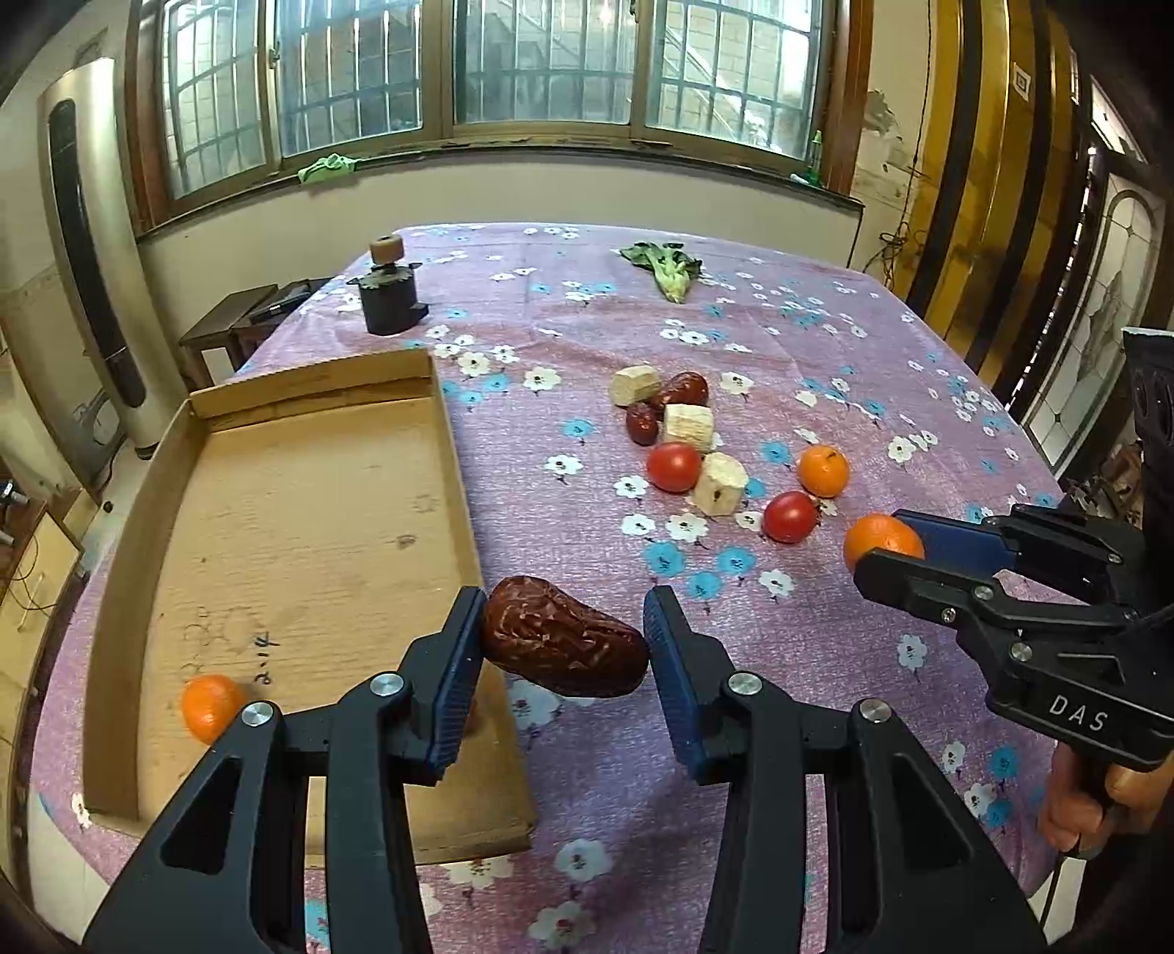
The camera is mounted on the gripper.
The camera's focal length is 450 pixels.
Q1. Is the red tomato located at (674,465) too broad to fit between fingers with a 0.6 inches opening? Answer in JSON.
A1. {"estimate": true}

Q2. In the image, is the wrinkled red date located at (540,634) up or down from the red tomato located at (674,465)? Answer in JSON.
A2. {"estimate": "down"}

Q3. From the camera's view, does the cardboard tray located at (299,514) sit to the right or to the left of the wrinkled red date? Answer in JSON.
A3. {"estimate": "left"}

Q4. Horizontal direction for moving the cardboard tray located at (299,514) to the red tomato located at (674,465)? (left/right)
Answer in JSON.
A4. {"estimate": "right"}

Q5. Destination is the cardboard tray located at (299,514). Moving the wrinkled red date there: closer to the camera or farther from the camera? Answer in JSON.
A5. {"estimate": "farther"}

